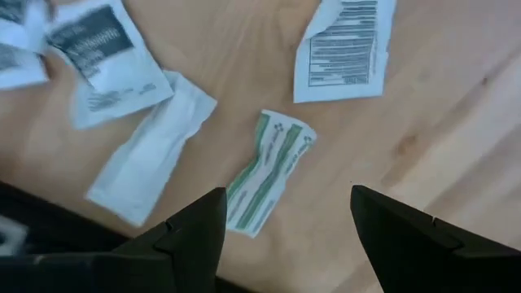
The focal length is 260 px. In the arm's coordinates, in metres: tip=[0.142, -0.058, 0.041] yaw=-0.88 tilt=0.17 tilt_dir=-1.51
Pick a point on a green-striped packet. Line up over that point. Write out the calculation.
Green-striped packet: at (269, 172)
Going straight down, the gripper lands at: (268, 146)
Gap right in the image ≈ 0.000 m
Gap up in the image ≈ -0.018 m
Image right, in the arm's axes = (cos(yaw), sin(yaw)) = (cos(-0.88), sin(-0.88)) = (0.637, -0.771)
Image up, in the arm's axes = (-sin(yaw), cos(yaw)) = (0.771, 0.637)
Move = gap right × image right + gap up × image up = 0.000 × (0.637, -0.771) + (-0.018) × (0.771, 0.637) = (-0.014, -0.011) m
Goal = tip + move = (0.142, -0.058) + (-0.014, -0.011) = (0.128, -0.069) m
Length of the move = √((-0.014)² + (-0.011)²) = 0.018 m
Lined up to begin with (within 0.02 m)? 0.018 < 0.02, so yes
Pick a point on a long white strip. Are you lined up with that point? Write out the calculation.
Long white strip: at (151, 159)
Going straight down, the gripper lands at: (268, 146)
Gap right in the image ≈ -0.065 m
Gap up in the image ≈ -0.001 m
Image right, in the arm's axes = (cos(yaw), sin(yaw)) = (cos(-0.88), sin(-0.88)) = (0.637, -0.771)
Image up, in the arm's axes = (-sin(yaw), cos(yaw)) = (0.771, 0.637)
Move = gap right × image right + gap up × image up = -0.065 × (0.637, -0.771) + (-0.001) × (0.771, 0.637) = (-0.042, 0.049) m
Goal = tip + move = (0.142, -0.058) + (-0.042, 0.049) = (0.100, -0.009) m
Length of the move = √((-0.042)² + 0.049²) = 0.065 m
Lined up (within 0.02 m)? 0.065 ≥ 0.02, so no
